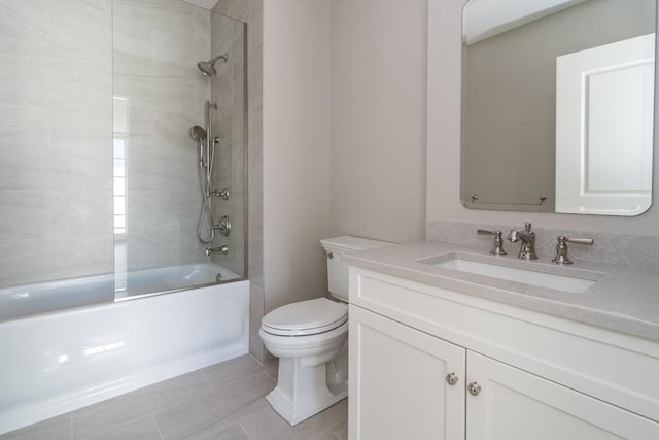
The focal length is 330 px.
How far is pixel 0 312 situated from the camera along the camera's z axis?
6.31 feet

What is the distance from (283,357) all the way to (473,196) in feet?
3.75

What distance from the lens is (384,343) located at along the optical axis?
112cm

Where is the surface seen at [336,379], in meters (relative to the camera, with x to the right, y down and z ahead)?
(0.04, 0.88, 1.83)

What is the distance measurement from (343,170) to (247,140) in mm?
676

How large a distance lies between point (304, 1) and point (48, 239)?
233 cm

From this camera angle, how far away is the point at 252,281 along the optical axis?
220cm

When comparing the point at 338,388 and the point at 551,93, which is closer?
the point at 551,93

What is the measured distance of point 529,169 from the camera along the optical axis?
4.33 ft

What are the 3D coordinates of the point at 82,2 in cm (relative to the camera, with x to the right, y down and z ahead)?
(-170, -150, 229)

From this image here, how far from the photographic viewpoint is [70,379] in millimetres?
1650

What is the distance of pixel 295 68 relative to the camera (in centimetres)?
217

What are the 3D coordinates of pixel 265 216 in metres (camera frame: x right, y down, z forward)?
(-0.41, -0.02, 2.09)

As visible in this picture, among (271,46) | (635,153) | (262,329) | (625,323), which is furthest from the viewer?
(271,46)

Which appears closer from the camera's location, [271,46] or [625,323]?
[625,323]

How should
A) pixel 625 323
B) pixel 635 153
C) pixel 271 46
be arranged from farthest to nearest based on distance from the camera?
1. pixel 271 46
2. pixel 635 153
3. pixel 625 323

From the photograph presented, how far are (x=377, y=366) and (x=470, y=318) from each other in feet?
1.34

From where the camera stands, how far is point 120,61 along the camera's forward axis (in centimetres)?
231

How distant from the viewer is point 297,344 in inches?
59.7

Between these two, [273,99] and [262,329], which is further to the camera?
[273,99]

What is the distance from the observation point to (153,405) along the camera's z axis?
167cm

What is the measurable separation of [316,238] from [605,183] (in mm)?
1605

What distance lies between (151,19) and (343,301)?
7.86 feet
